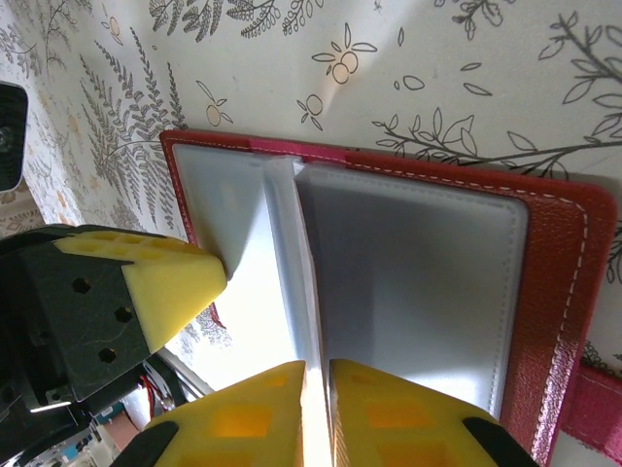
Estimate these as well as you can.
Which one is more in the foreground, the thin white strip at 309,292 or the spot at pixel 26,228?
The thin white strip at 309,292
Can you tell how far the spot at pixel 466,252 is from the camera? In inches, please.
3.4 inches
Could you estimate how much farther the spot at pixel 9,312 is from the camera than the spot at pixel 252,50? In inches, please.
0.8 inches
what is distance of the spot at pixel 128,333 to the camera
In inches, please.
5.4 inches
